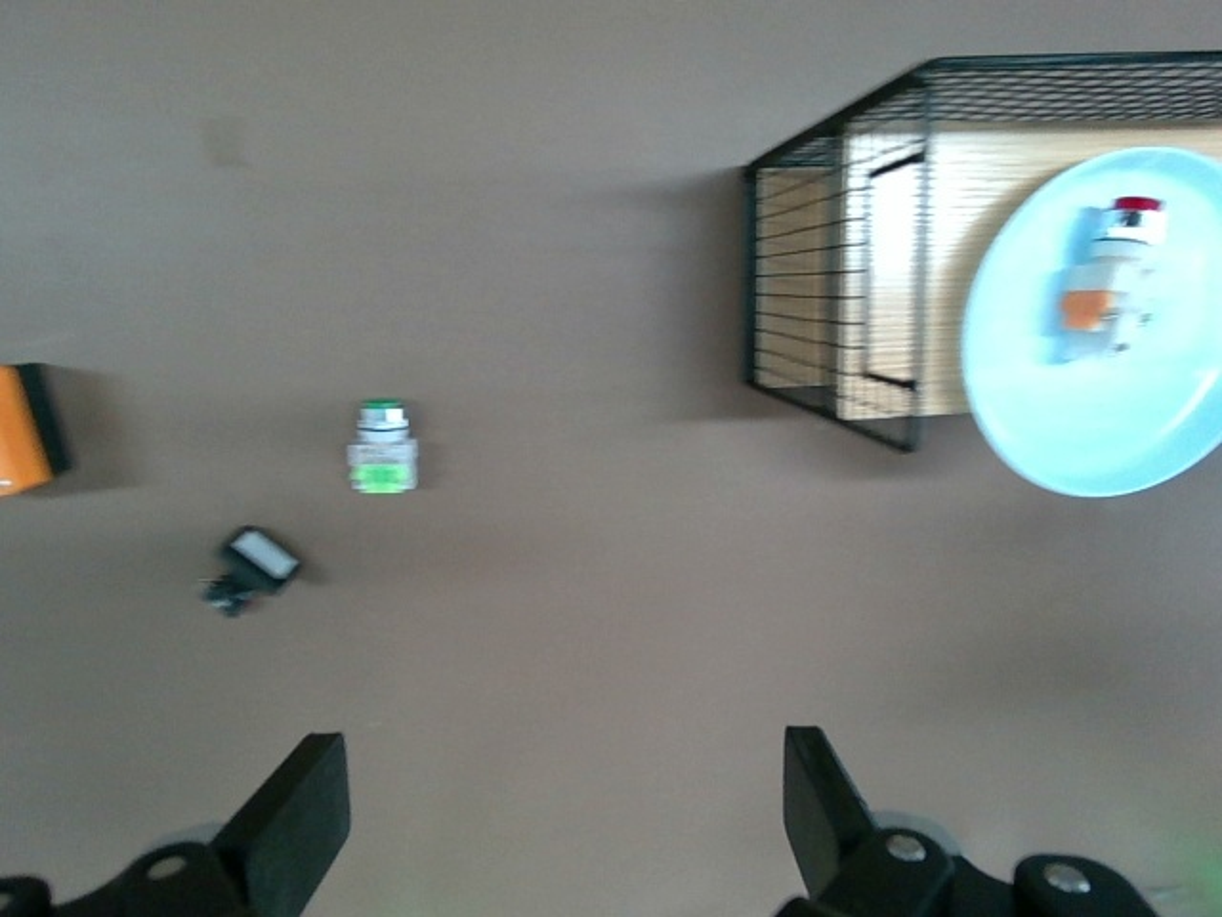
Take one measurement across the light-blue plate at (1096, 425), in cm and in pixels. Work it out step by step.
Actual size ≈ 18.2 cm
Opposite edges: (1092, 159), (1092, 495)
Size in the image = 495 - 159 = 336 px
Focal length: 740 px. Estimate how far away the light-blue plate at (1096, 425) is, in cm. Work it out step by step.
Distance = focal length * actual size / size in the image = 740 * 18.2 / 336 = 40.1 cm
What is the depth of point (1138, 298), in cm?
36.9
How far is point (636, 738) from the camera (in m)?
0.617
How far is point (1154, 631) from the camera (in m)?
0.656
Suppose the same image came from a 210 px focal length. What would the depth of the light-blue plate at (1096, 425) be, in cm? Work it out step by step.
Distance = focal length * actual size / size in the image = 210 * 18.2 / 336 = 11.4 cm
